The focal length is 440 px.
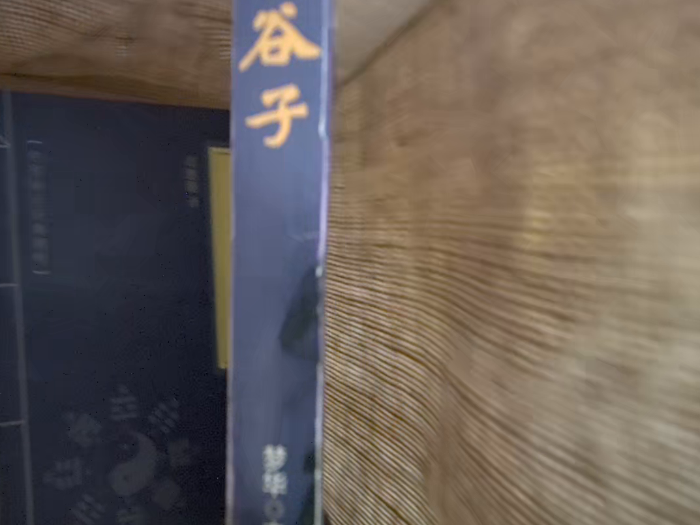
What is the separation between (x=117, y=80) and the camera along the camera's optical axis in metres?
0.169

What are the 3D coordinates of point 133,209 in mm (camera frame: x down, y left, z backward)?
(-20, 90, -169)

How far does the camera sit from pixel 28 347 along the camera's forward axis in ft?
0.489

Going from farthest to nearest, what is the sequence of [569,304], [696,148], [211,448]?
[211,448], [569,304], [696,148]

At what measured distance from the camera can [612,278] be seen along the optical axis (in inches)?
3.42

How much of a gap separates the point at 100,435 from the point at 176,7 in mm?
152

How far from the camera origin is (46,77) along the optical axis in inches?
6.32

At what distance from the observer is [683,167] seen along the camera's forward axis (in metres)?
0.075

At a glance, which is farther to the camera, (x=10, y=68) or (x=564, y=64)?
(x=10, y=68)

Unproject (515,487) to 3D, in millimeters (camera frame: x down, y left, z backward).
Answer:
(48, -36, -105)

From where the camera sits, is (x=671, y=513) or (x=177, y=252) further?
(x=177, y=252)

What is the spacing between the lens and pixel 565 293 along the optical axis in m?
0.095

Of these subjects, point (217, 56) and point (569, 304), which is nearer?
point (569, 304)

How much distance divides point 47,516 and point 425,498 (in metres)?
0.143

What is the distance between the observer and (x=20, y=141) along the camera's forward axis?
0.492 ft

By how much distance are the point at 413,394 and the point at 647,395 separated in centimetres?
6.7

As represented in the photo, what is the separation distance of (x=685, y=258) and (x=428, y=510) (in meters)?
0.094

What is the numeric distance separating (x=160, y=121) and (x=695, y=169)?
170 millimetres

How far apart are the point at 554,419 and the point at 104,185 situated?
6.53 inches

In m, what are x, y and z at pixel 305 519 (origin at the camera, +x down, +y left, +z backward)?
(0.026, 0.005, -0.046)

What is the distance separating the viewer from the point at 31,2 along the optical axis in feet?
0.421

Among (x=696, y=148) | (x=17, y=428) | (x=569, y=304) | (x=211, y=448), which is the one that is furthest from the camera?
(x=211, y=448)

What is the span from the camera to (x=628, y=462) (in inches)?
3.30
